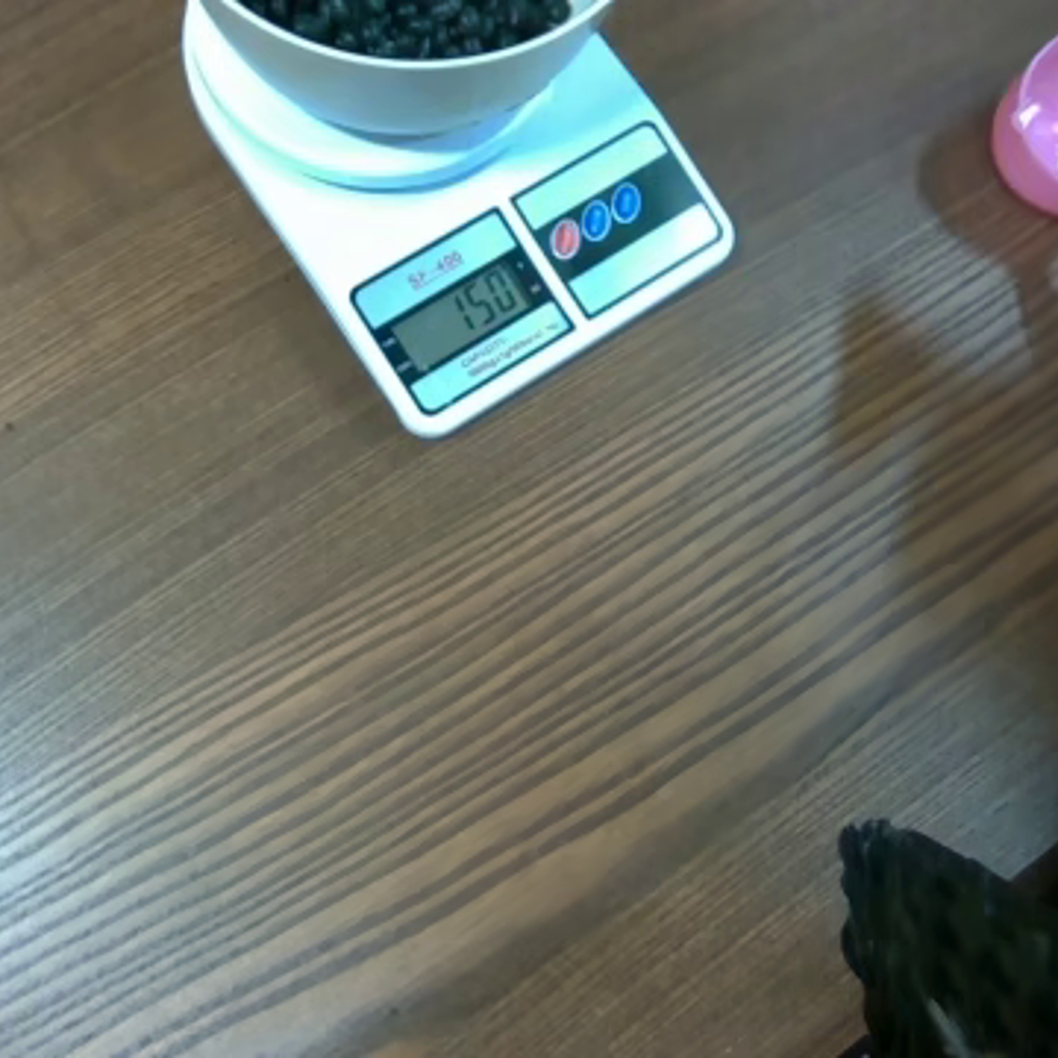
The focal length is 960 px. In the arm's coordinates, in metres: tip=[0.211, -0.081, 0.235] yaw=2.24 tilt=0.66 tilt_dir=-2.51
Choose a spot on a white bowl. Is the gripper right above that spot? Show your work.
White bowl: pixel (398, 98)
Going straight down, the gripper lands at: (396, 767)
Offset right in the image ≈ -0.004 m
Offset up in the image ≈ 0.205 m
Image right, in the arm's axes = (cos(yaw), sin(yaw)) = (cos(2.24), sin(2.24)) = (-0.620, 0.784)
Image up, in the arm's axes = (-sin(yaw), cos(yaw)) = (-0.784, -0.620)
Move = offset right · image right + offset up · image up = -0.004 · (-0.620, 0.784) + 0.205 · (-0.784, -0.620) = (-0.158, -0.130) m
Goal = tip + move = (0.211, -0.081) + (-0.158, -0.130) = (0.053, -0.211) m
Length of the move = √((-0.158)² + (-0.130)²) = 0.205 m
Lined up (within 0.02 m)? 0.205 ≥ 0.02, so no
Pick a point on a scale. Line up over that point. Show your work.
Scale: pixel (489, 239)
Going straight down, the gripper lands at: (396, 767)
Offset right in the image ≈ 0.031 m
Offset up in the image ≈ 0.192 m
Image right, in the arm's axes = (cos(yaw), sin(yaw)) = (cos(2.24), sin(2.24)) = (-0.620, 0.784)
Image up, in the arm's axes = (-sin(yaw), cos(yaw)) = (-0.784, -0.620)
Move = offset right · image right + offset up · image up = 0.031 · (-0.620, 0.784) + 0.192 · (-0.784, -0.620) = (-0.170, -0.095) m
Goal = tip + move = (0.211, -0.081) + (-0.170, -0.095) = (0.041, -0.176) m
Length of the move = √((-0.170)² + (-0.095)²) = 0.195 m
Lined up before moving (within 0.02 m)? 0.195 ≥ 0.02, so no
